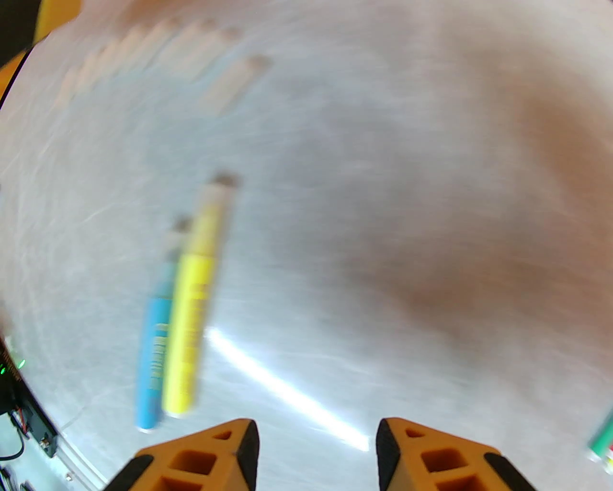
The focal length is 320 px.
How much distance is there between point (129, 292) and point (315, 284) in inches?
4.53

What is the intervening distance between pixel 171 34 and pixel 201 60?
0.148ft

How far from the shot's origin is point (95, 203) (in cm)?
17.6

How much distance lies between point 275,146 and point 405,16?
11.5 cm

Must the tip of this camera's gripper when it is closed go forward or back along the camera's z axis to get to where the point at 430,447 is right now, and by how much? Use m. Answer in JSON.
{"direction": "back", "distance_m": 0.021}

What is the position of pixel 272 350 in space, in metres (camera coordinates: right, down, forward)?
(-0.019, 0.044, 0.161)

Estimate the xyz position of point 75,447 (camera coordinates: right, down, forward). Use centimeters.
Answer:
(-22.7, 17.7, 20.1)

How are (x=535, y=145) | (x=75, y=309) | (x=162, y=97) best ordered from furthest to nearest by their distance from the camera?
(x=75, y=309)
(x=162, y=97)
(x=535, y=145)

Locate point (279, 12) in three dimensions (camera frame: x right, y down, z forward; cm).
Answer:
(-1.8, -15.4, 14.9)

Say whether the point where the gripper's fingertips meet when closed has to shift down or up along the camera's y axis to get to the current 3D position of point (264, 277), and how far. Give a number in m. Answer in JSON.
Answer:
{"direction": "up", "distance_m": 0.042}

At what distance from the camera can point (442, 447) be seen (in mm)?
68

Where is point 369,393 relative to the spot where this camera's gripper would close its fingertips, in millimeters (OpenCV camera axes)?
(29, 18, 64)

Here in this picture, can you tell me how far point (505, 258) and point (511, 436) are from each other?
109mm

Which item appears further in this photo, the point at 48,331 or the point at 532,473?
the point at 48,331

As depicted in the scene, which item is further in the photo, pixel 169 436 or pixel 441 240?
pixel 169 436

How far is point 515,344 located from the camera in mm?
140

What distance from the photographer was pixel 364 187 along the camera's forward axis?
14.9 centimetres

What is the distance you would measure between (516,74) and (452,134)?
0.221ft

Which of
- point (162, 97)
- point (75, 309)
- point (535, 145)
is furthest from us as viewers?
point (75, 309)

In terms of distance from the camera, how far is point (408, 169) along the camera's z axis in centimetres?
14.5

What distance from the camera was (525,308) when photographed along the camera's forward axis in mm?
138

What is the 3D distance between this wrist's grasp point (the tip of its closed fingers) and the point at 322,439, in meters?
0.085

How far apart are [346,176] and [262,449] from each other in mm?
159

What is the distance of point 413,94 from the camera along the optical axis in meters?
0.141

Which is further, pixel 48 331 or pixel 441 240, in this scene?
pixel 48 331

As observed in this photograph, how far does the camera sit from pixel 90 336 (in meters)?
0.183

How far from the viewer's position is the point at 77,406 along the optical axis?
0.634 feet
